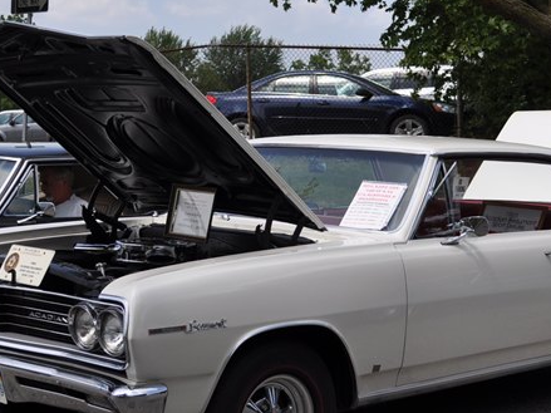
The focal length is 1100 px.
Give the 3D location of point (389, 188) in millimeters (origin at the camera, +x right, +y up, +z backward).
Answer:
(557, 86, -5353)

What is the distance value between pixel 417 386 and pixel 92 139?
2.03 meters

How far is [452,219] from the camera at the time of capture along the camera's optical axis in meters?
5.42

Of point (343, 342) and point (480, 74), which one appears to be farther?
point (480, 74)

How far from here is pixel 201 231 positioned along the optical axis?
510 centimetres

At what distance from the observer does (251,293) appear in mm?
4370

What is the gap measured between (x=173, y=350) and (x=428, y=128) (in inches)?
563

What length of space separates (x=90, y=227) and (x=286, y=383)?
164 cm

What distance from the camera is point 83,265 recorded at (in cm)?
523

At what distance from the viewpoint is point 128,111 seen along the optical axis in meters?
5.20

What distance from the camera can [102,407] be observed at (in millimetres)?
4142

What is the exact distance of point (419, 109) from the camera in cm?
1784

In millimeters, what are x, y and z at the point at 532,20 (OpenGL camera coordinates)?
(3149, 2274, -13395)

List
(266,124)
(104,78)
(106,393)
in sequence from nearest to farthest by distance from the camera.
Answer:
(106,393), (104,78), (266,124)

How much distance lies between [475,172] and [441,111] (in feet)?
40.2

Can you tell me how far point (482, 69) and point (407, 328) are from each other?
1309cm

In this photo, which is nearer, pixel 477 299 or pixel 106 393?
pixel 106 393

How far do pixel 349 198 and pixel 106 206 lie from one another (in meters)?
1.37

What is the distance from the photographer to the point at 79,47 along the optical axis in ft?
15.9

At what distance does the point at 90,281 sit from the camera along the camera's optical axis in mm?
4639

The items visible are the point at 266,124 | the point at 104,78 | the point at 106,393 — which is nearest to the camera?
the point at 106,393

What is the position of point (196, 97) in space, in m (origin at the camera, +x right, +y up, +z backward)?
(-0.33, 0.46, -4.68)

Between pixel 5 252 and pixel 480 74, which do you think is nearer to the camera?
pixel 5 252
